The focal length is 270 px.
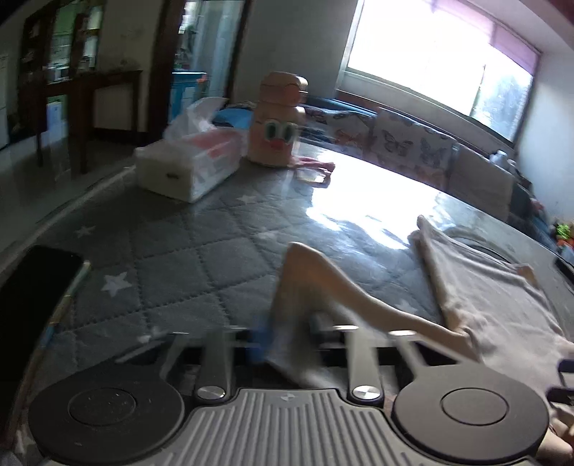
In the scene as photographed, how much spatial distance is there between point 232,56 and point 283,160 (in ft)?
6.35

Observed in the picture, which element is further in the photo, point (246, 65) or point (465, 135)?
point (465, 135)

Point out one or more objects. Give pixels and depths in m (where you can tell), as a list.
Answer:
- dark phone (32, 305)
- sleeve (316, 280): 0.169 m

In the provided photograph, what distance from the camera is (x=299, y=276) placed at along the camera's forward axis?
0.554 ft

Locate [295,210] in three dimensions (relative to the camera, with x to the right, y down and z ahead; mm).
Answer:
(7, -49, 319)

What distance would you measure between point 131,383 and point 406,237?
1.127ft

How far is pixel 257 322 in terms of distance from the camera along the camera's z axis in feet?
0.60

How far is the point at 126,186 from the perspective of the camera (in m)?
0.29

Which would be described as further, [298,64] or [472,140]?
[472,140]

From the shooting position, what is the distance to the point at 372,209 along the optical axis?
14.71 inches

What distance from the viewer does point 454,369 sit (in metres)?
0.06

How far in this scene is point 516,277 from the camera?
0.32 m

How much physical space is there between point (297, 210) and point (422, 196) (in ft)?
1.05

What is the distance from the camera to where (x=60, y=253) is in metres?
0.16

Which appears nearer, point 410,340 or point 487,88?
point 410,340

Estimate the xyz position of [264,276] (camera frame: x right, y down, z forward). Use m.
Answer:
(-0.021, 0.021, 0.218)

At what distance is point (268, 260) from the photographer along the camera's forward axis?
0.23 m

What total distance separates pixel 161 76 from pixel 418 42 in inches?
100.17
